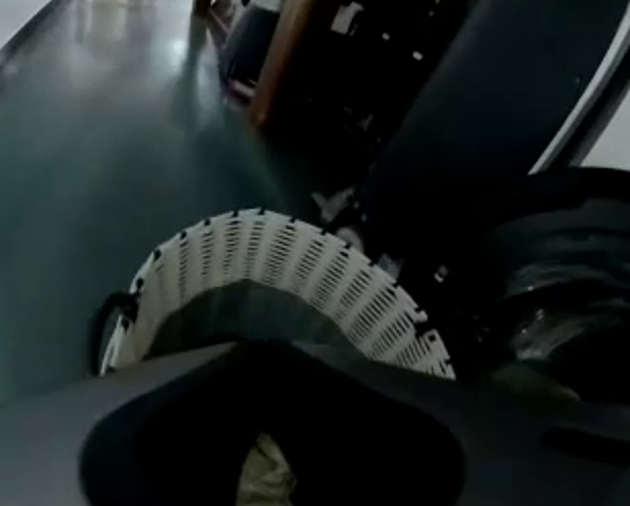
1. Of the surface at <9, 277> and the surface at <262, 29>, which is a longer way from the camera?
The surface at <262, 29>.
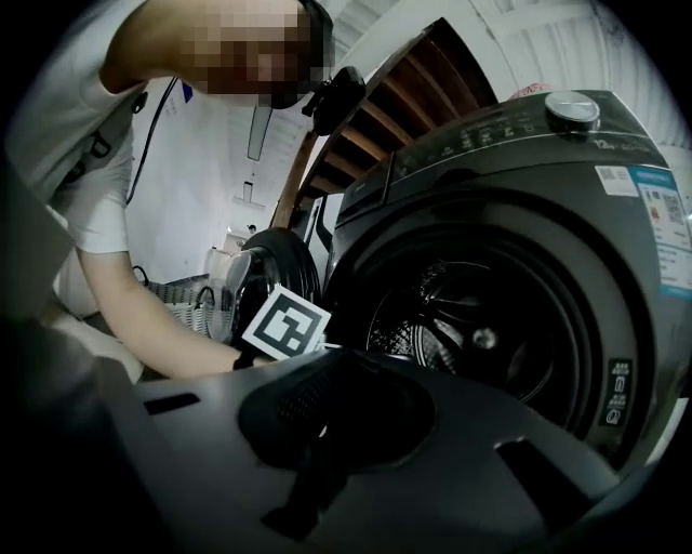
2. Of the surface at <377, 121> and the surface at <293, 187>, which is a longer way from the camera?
The surface at <293, 187>.
